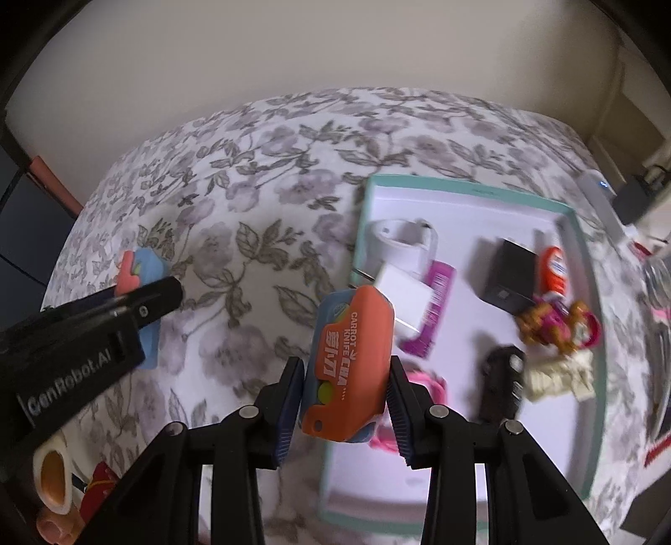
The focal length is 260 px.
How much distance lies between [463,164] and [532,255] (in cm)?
15.1

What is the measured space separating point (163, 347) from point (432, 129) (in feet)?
1.431

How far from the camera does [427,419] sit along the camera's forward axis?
0.075 m

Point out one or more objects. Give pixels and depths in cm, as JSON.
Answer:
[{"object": "black fob", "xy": [503, 382], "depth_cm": 14.2}, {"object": "black box", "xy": [510, 277], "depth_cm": 16.9}, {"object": "magenta comb", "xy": [432, 312], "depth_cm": 18.8}, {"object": "white charger block", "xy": [405, 300], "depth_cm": 17.3}]

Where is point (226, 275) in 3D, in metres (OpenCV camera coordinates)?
(-0.117, -0.020, 0.248)

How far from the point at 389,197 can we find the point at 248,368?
212 mm

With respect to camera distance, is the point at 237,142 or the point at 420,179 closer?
the point at 420,179

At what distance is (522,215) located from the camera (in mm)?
219

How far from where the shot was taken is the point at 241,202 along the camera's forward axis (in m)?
0.287

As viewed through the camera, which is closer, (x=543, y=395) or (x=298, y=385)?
(x=298, y=385)

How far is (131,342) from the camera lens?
0.198 ft

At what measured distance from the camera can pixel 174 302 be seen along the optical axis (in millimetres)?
118

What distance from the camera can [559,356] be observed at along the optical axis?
159mm

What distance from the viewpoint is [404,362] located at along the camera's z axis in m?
0.187

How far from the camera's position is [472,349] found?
181 mm

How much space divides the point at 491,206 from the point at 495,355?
0.156 m

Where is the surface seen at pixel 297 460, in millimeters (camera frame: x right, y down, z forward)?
(-34, 130, 171)

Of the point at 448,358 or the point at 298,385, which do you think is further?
the point at 448,358
